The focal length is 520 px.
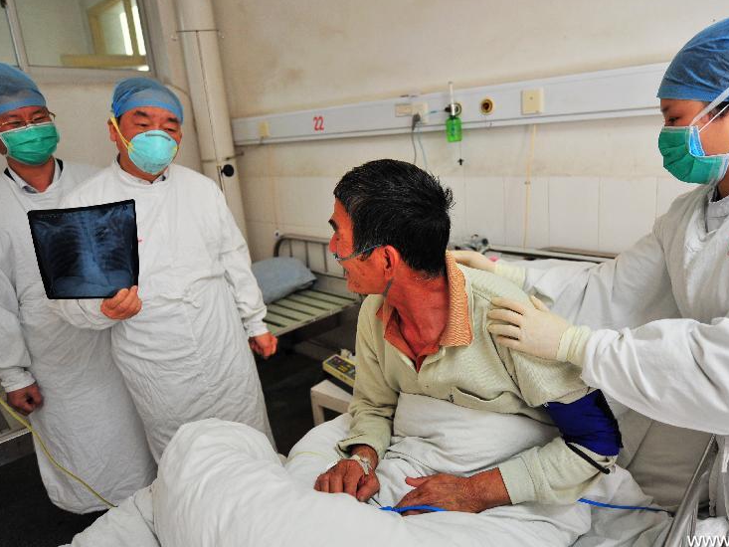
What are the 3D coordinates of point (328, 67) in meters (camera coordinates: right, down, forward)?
(-0.19, -1.12, 2.82)

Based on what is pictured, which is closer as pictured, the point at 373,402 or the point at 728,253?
the point at 728,253

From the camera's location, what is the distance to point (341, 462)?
3.88 ft

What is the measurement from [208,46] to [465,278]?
2.70 m

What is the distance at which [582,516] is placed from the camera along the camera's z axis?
1041 millimetres

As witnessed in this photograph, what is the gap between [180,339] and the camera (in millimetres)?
1730

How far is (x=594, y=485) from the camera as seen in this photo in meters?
1.06

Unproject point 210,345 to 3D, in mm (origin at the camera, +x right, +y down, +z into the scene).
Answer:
(-526, 247, 1801)

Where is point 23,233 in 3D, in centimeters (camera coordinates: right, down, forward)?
(-117, -14, 185)

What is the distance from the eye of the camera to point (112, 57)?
3.34m

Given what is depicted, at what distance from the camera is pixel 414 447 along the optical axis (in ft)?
4.00

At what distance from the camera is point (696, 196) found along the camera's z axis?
1.18 metres

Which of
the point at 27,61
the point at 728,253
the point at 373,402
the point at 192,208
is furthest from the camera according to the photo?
the point at 27,61

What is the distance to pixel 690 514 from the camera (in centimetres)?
87

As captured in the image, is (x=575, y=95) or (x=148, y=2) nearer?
(x=575, y=95)

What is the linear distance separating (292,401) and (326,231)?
1.00 meters

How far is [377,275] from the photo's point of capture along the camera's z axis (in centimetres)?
109

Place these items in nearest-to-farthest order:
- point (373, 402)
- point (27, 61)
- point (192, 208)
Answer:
point (373, 402) → point (192, 208) → point (27, 61)

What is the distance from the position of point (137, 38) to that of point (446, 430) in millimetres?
3354

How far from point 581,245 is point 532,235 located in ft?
0.71

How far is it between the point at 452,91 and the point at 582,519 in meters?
1.75

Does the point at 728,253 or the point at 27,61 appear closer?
the point at 728,253

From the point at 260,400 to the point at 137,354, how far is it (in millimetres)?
512
